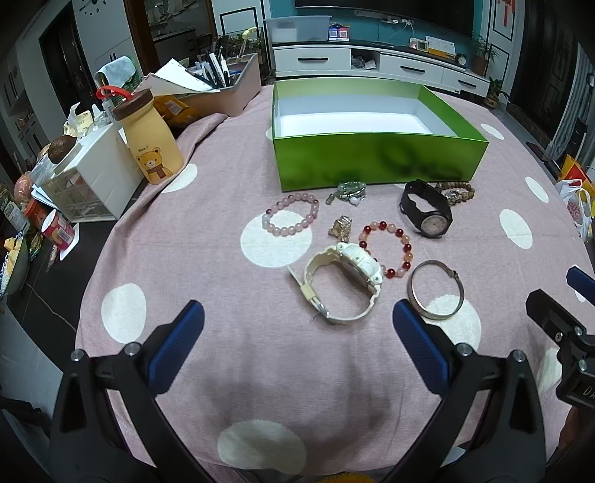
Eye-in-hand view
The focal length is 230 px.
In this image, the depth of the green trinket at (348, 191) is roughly 25 centimetres.
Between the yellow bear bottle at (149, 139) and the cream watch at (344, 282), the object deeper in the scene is the yellow bear bottle.
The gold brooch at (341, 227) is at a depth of 22 centimetres.
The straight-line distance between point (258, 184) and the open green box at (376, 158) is 14 centimetres.
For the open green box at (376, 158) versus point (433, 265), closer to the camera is point (433, 265).
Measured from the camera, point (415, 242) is 21 centimetres away.
